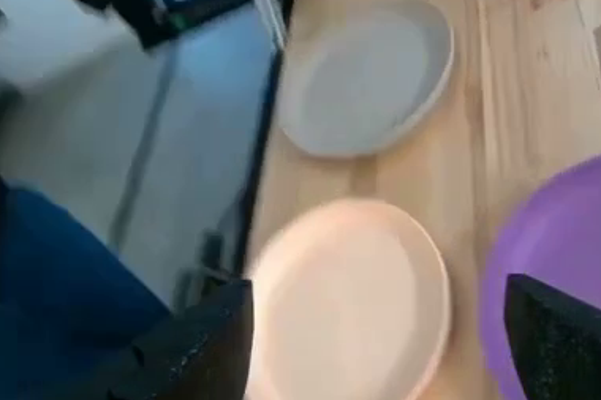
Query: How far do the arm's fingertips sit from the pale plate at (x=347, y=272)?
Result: 31.1 centimetres
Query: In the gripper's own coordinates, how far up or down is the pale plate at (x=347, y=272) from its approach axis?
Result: down by 13.8 centimetres
